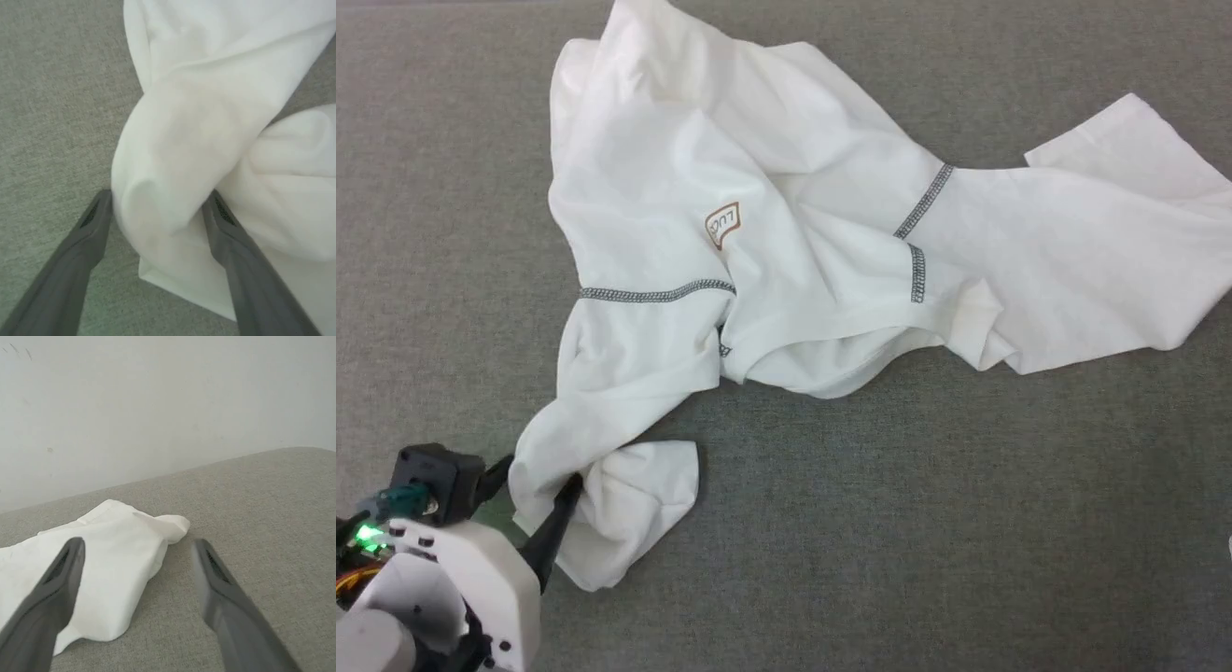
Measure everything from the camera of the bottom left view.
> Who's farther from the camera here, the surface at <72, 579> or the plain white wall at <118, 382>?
plain white wall at <118, 382>
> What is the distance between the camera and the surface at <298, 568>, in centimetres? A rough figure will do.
22
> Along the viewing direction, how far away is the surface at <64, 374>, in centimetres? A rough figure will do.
42
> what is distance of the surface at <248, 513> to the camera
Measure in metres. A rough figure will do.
0.29
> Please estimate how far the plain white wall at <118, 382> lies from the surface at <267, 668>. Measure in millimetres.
460
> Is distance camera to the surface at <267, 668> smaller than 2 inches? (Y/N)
N
